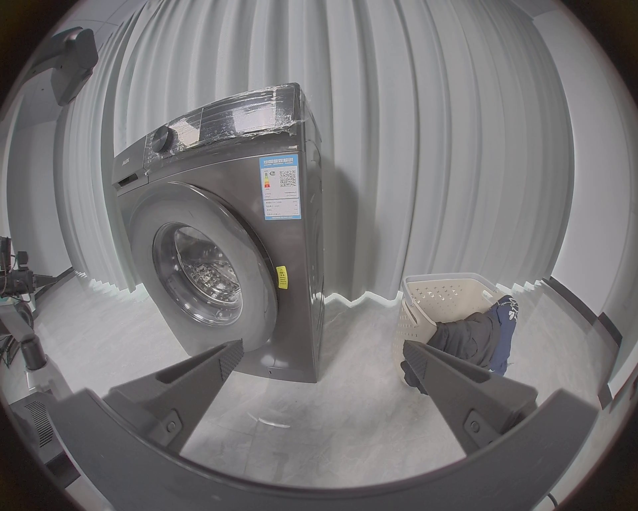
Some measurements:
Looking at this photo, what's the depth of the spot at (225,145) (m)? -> About 0.248 m.
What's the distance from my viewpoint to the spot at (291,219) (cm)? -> About 30.1 cm.
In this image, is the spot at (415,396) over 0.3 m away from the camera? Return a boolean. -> True
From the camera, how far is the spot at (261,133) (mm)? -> About 234 mm.
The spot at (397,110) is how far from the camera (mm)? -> About 601 mm.
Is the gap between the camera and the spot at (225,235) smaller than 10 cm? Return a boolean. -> False
